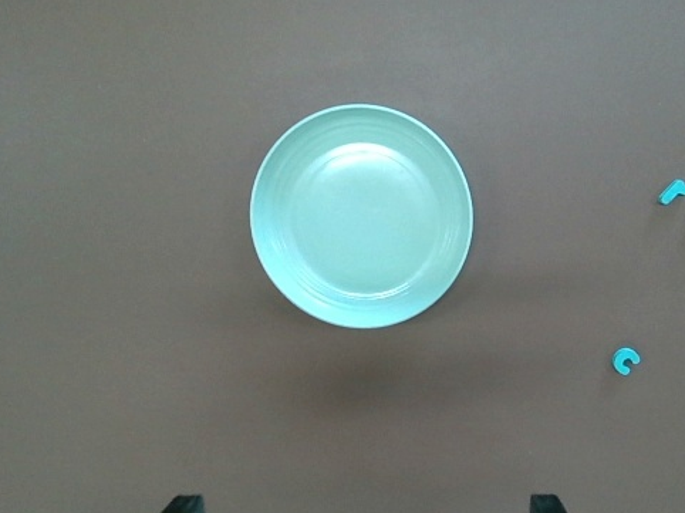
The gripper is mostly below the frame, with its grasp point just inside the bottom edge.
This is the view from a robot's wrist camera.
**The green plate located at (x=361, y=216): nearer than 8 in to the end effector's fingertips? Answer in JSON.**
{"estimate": false}

